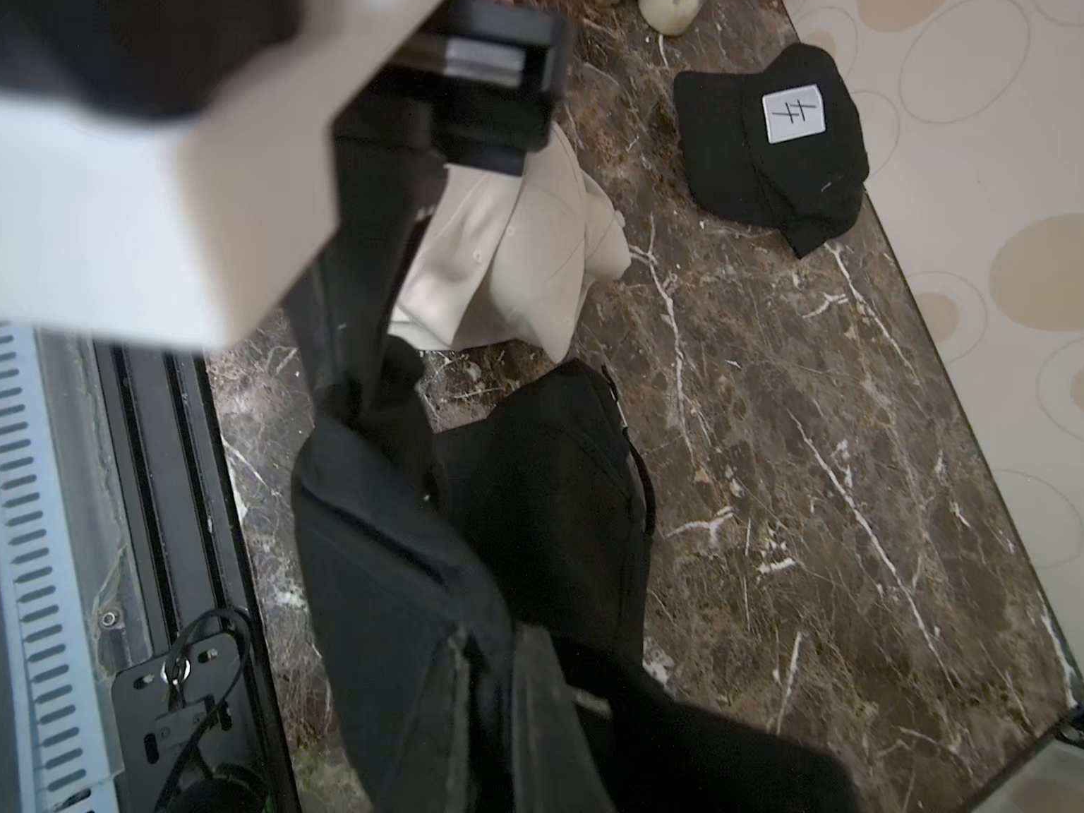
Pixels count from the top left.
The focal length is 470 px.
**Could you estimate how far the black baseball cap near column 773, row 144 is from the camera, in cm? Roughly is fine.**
47 cm

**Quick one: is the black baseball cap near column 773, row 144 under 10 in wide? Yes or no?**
yes

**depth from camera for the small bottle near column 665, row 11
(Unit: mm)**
504 mm

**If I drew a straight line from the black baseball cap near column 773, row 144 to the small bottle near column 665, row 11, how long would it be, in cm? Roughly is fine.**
18 cm

